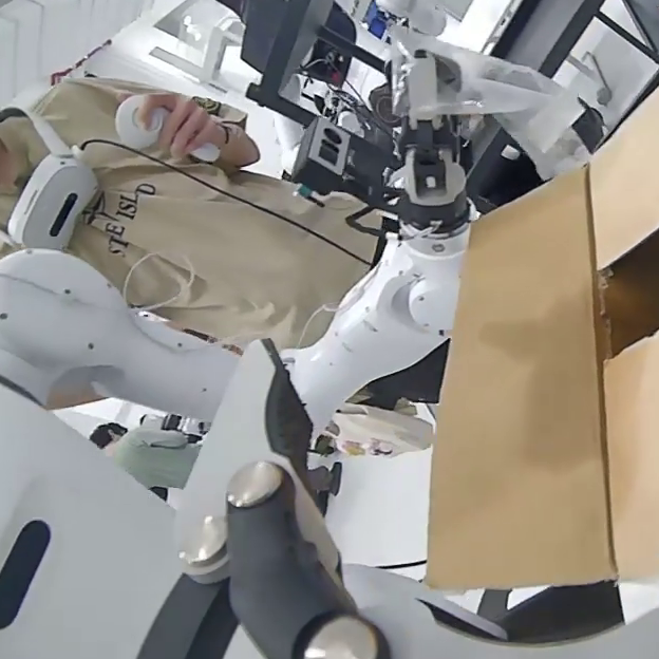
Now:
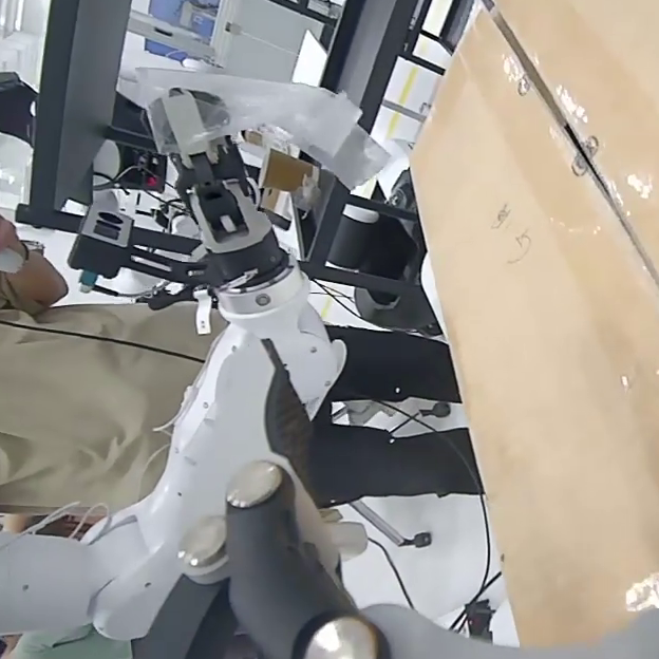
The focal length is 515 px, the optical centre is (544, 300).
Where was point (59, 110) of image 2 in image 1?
[300, 20]
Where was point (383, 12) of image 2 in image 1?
out of view
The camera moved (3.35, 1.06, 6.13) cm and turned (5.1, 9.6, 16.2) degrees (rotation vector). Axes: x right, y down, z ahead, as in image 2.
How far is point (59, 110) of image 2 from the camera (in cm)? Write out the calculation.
Same point in image 1: (300, 20)
Lens distortion: too large to triangulate
Depth by eye ≈ 58.0 cm
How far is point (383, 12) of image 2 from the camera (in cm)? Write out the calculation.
Same point in image 1: out of view, so can't triangulate
Depth by eye ≈ 71.5 cm
